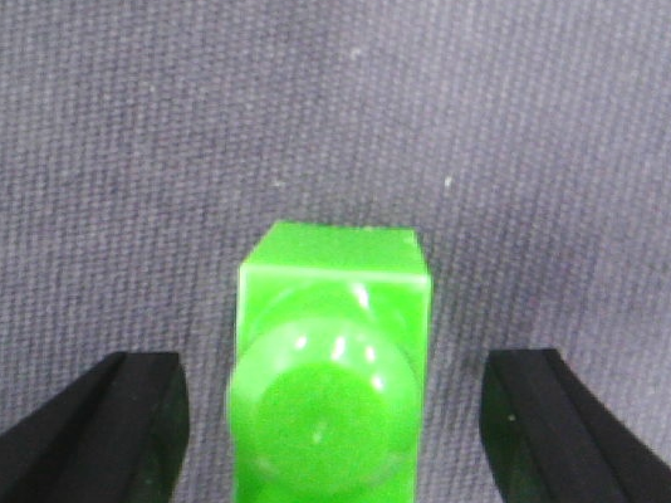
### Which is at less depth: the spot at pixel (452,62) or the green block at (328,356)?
The green block at (328,356) is the nearer one.

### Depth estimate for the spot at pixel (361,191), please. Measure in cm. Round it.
Maybe 13 centimetres.

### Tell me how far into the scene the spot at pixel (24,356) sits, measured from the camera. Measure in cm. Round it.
I'd estimate 14 centimetres.

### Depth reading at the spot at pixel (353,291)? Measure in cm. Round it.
Approximately 10 centimetres.

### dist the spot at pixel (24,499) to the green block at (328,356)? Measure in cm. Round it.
Roughly 4 centimetres.

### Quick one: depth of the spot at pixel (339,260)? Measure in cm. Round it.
The spot at pixel (339,260) sits about 10 centimetres away.

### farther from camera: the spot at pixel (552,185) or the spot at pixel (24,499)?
The spot at pixel (552,185) is farther.

